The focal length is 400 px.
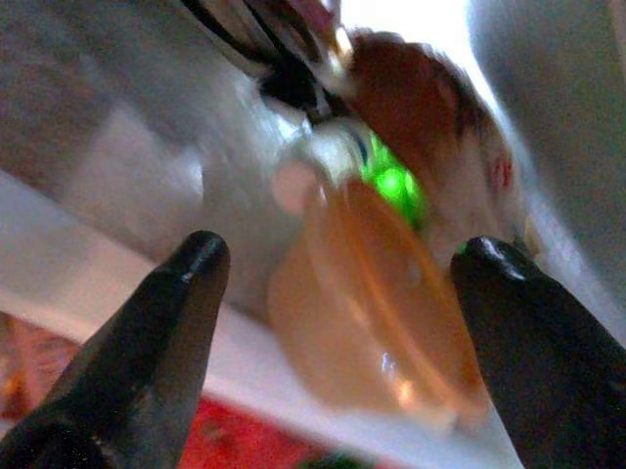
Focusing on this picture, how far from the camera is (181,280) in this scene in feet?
0.245

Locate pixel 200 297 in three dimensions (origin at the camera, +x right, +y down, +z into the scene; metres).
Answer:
(-0.023, 0.012, 0.078)

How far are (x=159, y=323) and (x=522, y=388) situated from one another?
6.5 centimetres

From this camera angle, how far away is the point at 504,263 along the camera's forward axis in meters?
0.085

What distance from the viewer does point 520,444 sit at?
74mm

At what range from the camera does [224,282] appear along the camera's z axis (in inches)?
4.00

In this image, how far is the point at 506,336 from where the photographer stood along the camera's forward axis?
7.8 cm

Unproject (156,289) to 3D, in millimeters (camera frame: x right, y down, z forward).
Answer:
(-29, 10, 71)

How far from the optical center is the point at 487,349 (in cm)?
8.7

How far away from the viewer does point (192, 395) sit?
0.247 feet

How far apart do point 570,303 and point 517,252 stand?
2.0cm

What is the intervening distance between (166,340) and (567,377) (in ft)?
0.206

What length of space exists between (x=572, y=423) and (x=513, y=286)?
0.083 feet

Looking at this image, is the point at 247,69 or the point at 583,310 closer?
the point at 583,310

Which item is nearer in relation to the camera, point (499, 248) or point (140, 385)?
point (140, 385)

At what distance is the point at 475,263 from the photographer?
0.092 m

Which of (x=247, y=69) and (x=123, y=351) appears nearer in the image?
(x=123, y=351)
